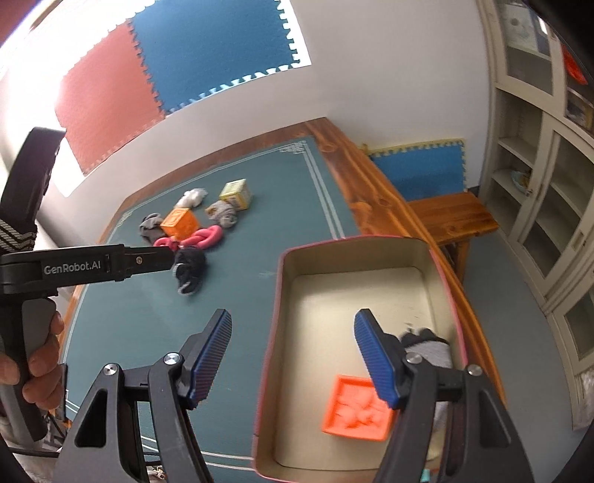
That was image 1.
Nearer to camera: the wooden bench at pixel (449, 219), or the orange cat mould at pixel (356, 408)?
The orange cat mould.
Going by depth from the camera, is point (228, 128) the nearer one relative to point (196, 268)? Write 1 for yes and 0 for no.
0
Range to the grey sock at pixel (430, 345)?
0.166 m.
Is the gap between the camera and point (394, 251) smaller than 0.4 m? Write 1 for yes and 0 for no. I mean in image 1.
1
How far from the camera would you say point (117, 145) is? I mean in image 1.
0.714 m.
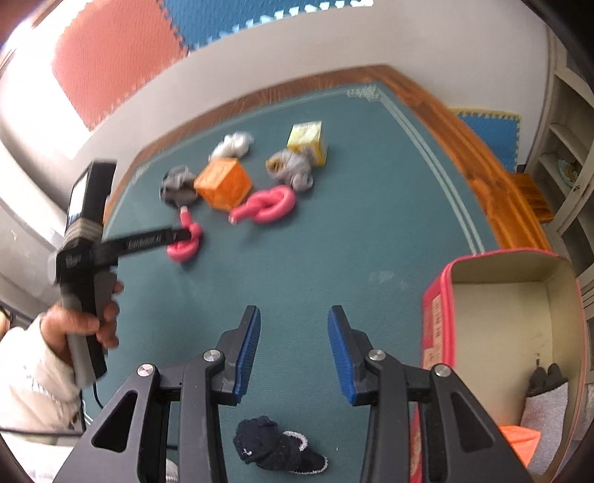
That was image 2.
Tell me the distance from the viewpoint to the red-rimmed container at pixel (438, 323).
0.136 m.
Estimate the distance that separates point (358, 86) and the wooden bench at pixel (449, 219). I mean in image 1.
0.601 m.
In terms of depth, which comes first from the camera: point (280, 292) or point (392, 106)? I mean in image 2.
Point (280, 292).
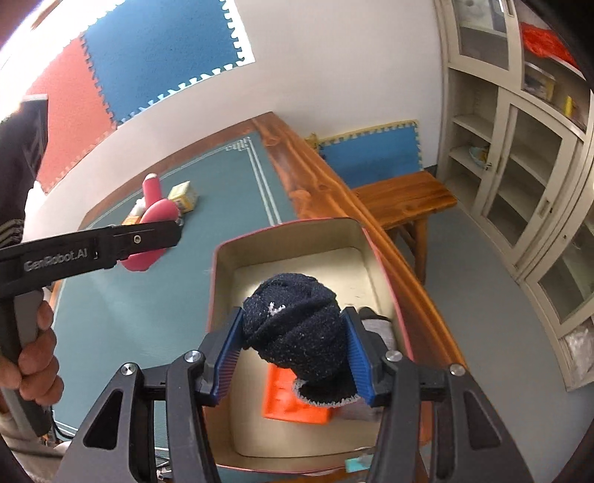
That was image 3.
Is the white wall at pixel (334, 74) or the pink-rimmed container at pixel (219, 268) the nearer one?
The pink-rimmed container.
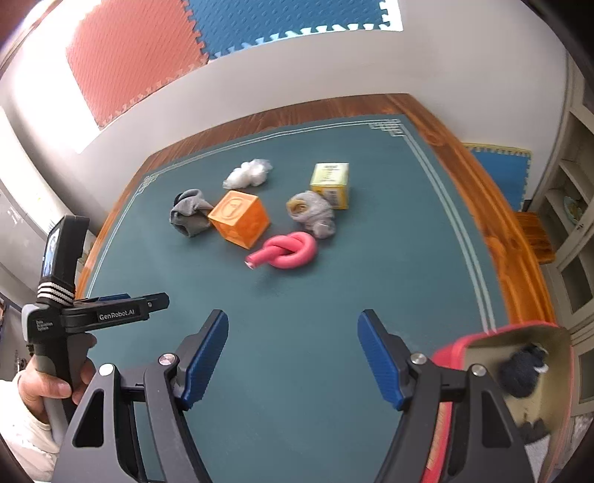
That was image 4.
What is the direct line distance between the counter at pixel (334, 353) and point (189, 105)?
0.814 m.
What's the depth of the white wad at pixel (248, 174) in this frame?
0.369 m.
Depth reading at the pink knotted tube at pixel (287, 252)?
0.280 m.
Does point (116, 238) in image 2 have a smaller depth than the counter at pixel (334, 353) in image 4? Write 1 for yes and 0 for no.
1
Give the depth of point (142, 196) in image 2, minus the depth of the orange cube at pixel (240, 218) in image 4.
0.189 m.
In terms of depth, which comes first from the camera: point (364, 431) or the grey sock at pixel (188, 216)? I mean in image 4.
Point (364, 431).
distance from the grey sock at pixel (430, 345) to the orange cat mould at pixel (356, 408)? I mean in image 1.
0.087 m.
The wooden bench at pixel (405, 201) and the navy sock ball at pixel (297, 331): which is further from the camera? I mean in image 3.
The wooden bench.
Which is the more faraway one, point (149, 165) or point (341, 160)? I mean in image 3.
Point (341, 160).
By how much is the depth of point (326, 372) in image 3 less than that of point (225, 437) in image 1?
0.091 m.
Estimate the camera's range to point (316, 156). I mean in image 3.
0.459 m.
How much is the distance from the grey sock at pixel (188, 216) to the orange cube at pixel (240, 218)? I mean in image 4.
0.114 m.
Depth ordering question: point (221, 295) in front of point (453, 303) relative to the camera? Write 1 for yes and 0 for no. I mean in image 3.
1
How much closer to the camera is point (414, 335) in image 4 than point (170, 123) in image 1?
0.506 m.
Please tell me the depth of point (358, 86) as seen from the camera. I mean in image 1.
0.674 m.
